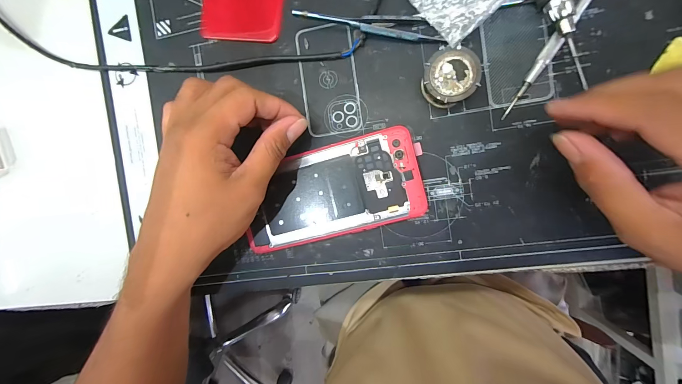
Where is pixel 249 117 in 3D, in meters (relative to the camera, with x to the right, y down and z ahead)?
(-0.063, -0.051, 0.201)

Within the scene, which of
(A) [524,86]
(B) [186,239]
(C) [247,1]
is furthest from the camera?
(C) [247,1]

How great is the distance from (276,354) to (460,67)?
1.14m

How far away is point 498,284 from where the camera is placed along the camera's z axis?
42.5 centimetres

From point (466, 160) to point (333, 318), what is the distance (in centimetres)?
35.2

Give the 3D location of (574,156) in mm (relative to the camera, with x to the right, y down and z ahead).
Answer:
(135, -21, 169)

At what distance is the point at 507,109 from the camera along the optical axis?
8.87 inches

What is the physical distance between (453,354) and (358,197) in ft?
0.56

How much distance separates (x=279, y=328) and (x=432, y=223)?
1007 millimetres

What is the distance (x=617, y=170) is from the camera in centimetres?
15.7

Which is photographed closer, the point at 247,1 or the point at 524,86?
the point at 524,86

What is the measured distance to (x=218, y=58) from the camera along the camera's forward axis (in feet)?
0.85

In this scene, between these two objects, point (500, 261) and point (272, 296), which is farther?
point (272, 296)

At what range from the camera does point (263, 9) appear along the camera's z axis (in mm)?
250

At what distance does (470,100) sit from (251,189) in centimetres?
18.0

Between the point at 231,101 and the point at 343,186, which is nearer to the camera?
the point at 231,101

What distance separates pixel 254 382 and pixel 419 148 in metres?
1.10

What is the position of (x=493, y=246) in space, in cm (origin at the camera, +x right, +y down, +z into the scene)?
(12.1, 4.3, 23.3)

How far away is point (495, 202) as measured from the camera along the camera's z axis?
23.2 cm

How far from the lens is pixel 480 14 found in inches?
7.85

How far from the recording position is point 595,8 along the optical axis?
8.40 inches

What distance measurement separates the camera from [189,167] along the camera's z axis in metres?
0.18

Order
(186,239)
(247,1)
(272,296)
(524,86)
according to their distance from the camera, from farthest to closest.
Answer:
(272,296), (247,1), (524,86), (186,239)
